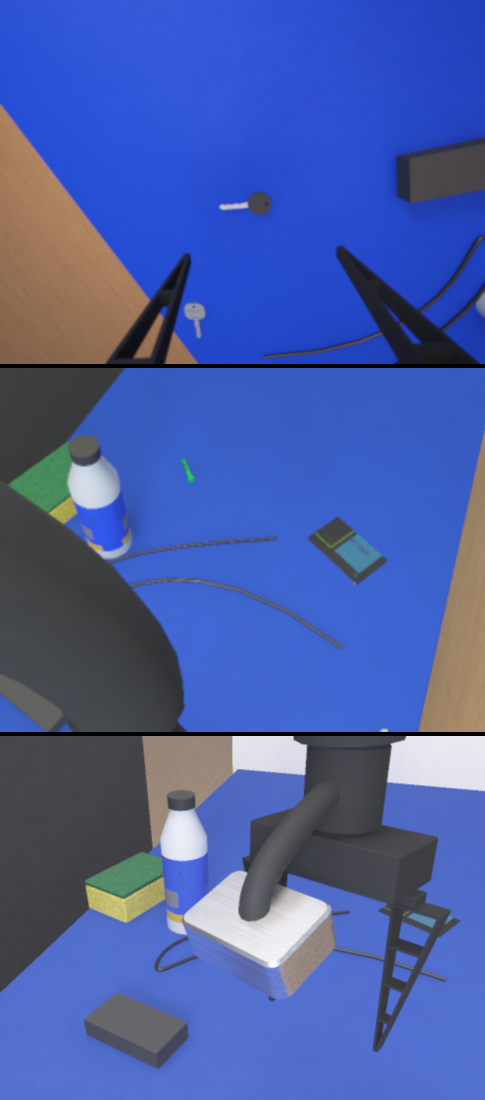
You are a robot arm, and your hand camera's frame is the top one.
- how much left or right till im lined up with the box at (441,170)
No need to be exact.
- right: 0.17 m
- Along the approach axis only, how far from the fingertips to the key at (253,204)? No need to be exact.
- about 0.11 m
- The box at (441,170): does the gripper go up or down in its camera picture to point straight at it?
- up
